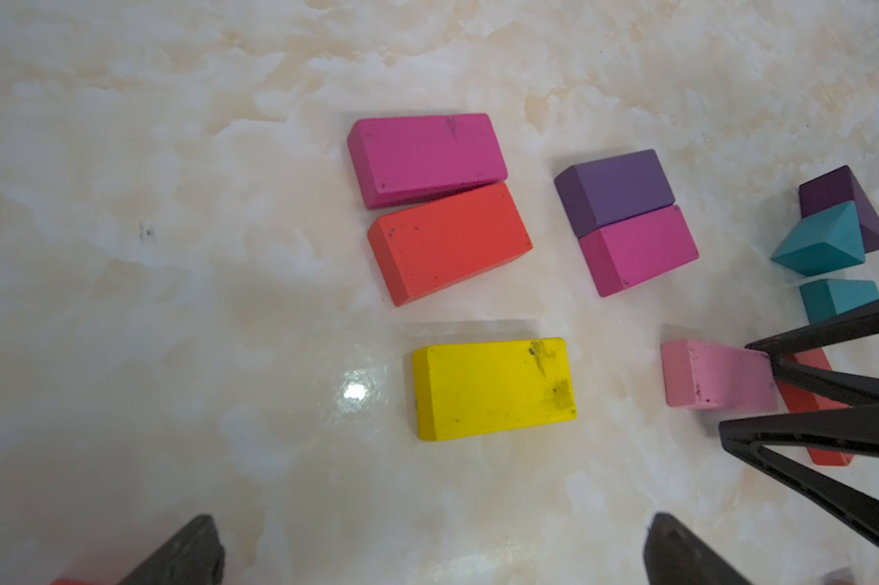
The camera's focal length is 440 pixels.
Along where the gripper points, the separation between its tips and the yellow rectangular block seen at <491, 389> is 2.4 in.
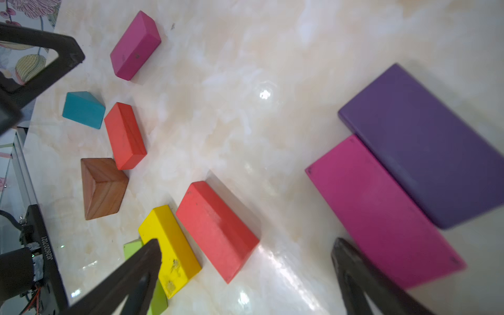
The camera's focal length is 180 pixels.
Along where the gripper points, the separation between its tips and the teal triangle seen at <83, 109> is 5.8 in.
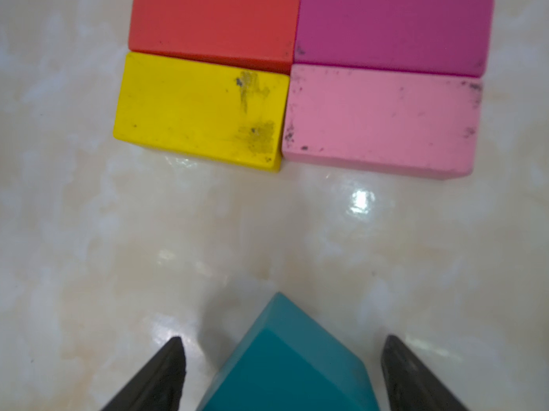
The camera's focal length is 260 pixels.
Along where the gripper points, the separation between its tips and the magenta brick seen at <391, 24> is 1.5 in.
